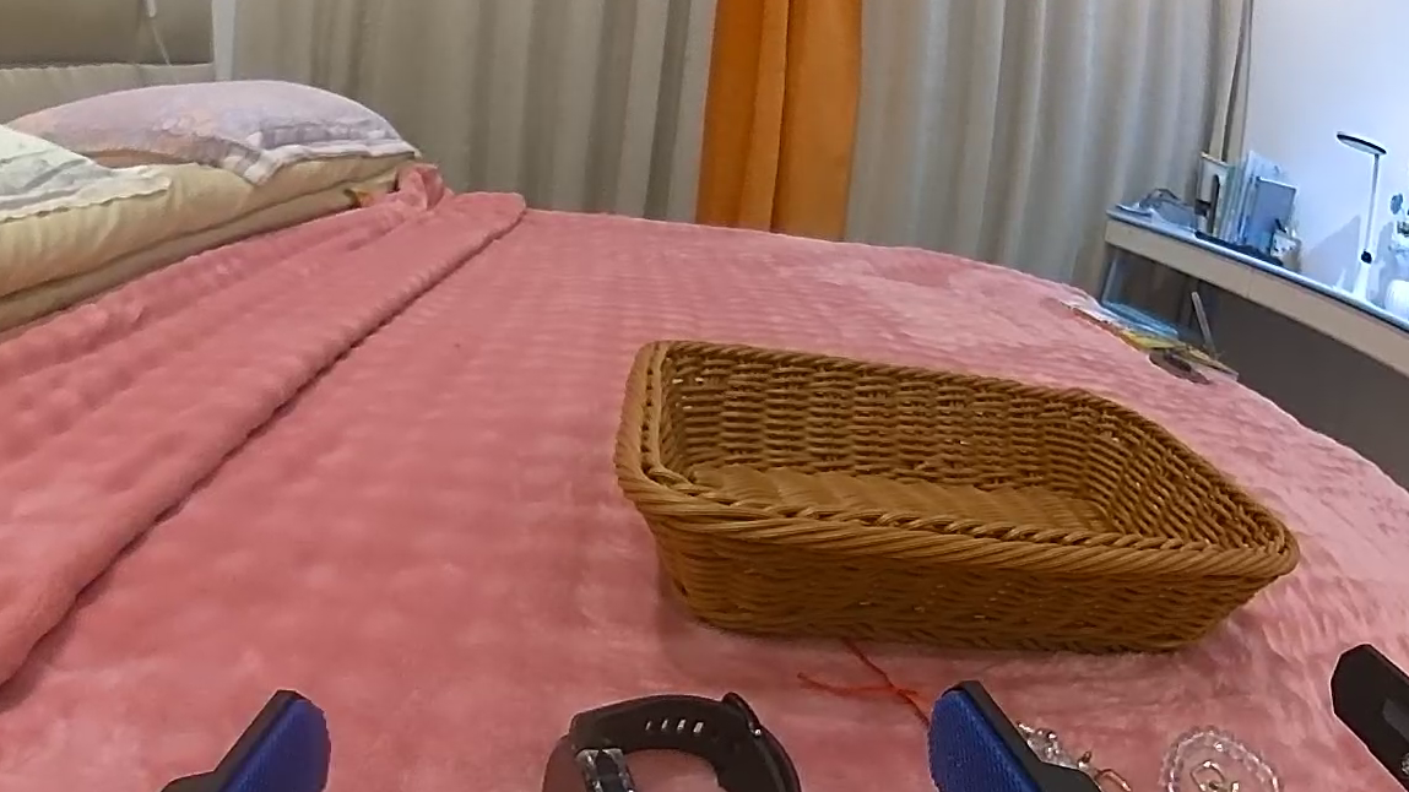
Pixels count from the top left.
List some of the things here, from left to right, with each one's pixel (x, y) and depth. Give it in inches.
- purple pillow: [254, 130]; 29.2 in
- brown wicker basket: [778, 492]; 14.0 in

